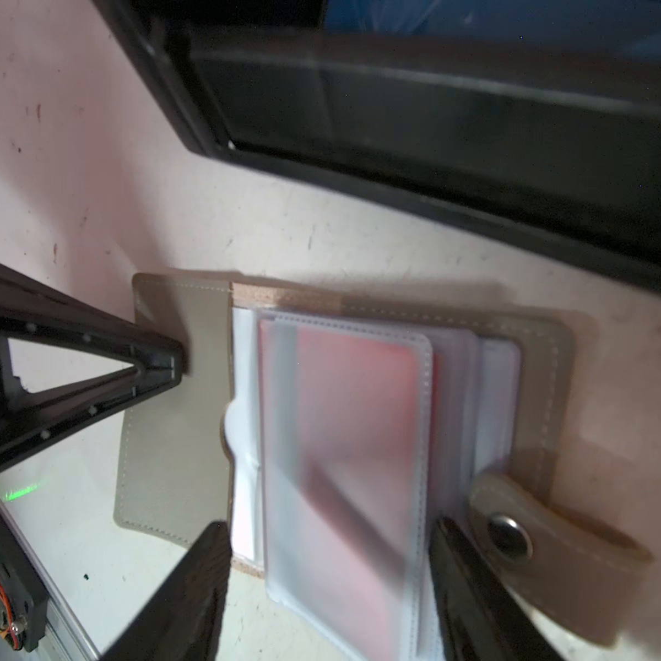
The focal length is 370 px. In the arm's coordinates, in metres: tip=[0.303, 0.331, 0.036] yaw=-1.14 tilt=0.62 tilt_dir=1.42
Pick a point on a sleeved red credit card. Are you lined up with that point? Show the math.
Sleeved red credit card: at (365, 412)
Where the gripper would land if it went straight down: (355, 516)
Offset right in the picture ≈ 0.004 m
Offset up in the picture ≈ 0.029 m
Picture right, in the arm's axes = (cos(yaw), sin(yaw)) = (cos(-1.14), sin(-1.14)) = (0.418, -0.909)
Picture up, in the arm's axes = (-sin(yaw), cos(yaw)) = (0.909, 0.418)
Move = offset right * picture right + offset up * picture up = 0.004 * (0.418, -0.909) + 0.029 * (0.909, 0.418) = (0.028, 0.008) m
New position = tip + move = (0.303, 0.331) + (0.028, 0.008) = (0.331, 0.339) m
Distance to move = sqrt(0.028^2 + 0.008^2) = 0.029 m
Lined up (within 0.02 m)? 0.029 >= 0.02, so no
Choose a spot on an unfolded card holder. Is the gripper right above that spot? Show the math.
Unfolded card holder: at (169, 458)
Where the gripper would land if it went straight down: (355, 516)
Offset right in the picture ≈ -0.095 m
Offset up in the picture ≈ -0.011 m (measured parallel to the ground, though from here the point appears above the landing spot)
Picture right, in the arm's axes = (cos(yaw), sin(yaw)) = (cos(-1.14), sin(-1.14)) = (0.418, -0.909)
Picture up, in the arm's axes = (-sin(yaw), cos(yaw)) = (0.909, 0.418)
Move = offset right * picture right + offset up * picture up = -0.095 * (0.418, -0.909) + (-0.011) * (0.909, 0.418) = (-0.050, 0.082) m
New position = tip + move = (0.303, 0.331) + (-0.050, 0.082) = (0.253, 0.413) m
Distance to move = sqrt((-0.050)^2 + 0.082^2) = 0.096 m
Lined up (within 0.02 m)? 0.096 >= 0.02, so no
